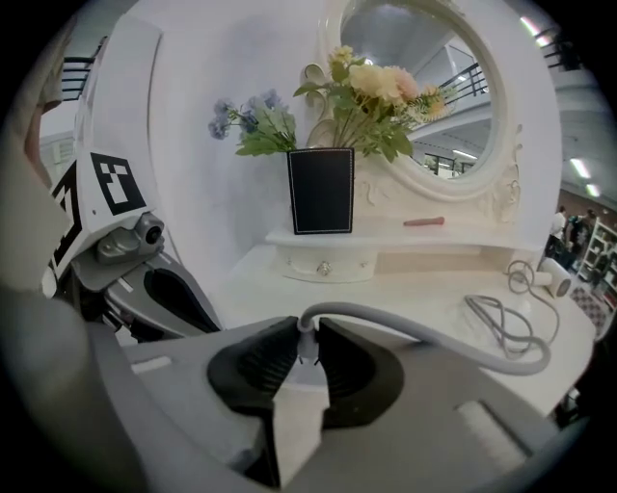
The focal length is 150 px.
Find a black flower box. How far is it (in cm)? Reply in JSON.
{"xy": [321, 190], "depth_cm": 19.1}
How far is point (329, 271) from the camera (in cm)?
24.0
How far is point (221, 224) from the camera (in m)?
0.436
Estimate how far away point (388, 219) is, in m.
0.282
